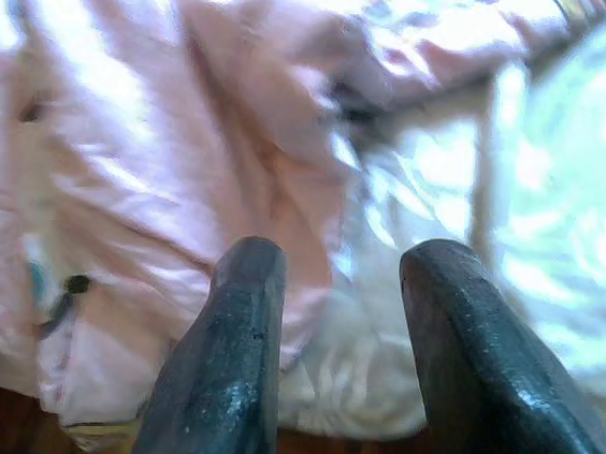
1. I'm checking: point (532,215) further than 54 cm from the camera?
no
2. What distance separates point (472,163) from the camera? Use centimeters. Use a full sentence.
Point (472,163) appears at a camera distance of 31.4 cm.
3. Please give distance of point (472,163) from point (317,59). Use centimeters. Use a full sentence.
In the real scene, point (472,163) and point (317,59) are separated by 16.7 cm, point to point.
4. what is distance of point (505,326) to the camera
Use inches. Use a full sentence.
From the lens, point (505,326) is about 2.5 in away.
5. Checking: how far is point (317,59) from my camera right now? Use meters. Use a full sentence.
Point (317,59) appears at a camera distance of 0.199 m.
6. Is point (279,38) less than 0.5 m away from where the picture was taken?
yes
